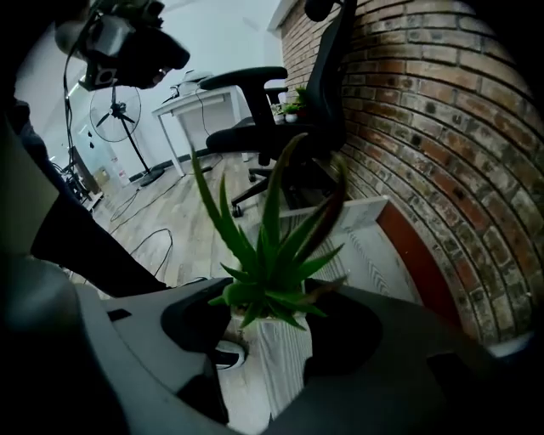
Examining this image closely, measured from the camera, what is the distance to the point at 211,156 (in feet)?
5.308

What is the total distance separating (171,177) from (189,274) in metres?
1.437

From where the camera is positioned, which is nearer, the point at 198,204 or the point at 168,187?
the point at 198,204

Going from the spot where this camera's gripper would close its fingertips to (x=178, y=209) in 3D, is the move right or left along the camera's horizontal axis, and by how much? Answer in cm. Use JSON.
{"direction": "left", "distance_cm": 73.1}

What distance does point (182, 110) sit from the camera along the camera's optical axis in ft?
2.865

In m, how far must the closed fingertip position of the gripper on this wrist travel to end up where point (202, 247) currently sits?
0.676

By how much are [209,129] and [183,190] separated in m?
0.934

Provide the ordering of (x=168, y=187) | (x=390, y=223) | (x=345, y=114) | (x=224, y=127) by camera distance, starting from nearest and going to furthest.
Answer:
(x=390, y=223) < (x=345, y=114) < (x=168, y=187) < (x=224, y=127)

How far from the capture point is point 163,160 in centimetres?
155.7

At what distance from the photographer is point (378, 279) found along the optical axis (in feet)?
0.538

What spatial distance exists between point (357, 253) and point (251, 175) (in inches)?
38.20

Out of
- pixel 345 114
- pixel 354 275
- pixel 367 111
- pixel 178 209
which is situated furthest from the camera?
pixel 178 209

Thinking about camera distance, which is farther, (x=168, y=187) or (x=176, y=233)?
(x=168, y=187)

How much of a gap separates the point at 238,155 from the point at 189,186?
70.9 cm

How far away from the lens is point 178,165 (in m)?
1.207

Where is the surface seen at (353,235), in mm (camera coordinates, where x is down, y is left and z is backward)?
(39, -162, -226)

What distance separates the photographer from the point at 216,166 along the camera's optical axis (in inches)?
53.44

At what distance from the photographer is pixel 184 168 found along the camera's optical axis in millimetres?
1479

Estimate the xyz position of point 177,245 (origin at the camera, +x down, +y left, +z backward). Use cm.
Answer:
(18.2, 57.0, -67.6)

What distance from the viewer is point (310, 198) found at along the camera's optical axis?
2.650 feet

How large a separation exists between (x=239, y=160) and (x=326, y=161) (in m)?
0.993

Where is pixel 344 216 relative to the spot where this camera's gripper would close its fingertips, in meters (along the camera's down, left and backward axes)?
(-0.053, -0.140, -0.106)

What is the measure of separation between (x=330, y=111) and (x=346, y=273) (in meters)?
0.472

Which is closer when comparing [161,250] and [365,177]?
[365,177]

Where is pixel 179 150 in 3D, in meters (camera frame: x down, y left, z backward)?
(-0.962, 1.334, -1.543)

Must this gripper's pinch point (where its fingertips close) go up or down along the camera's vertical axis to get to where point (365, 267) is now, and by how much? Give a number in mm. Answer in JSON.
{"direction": "down", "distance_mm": 35}

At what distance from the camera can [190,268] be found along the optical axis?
22.55 inches
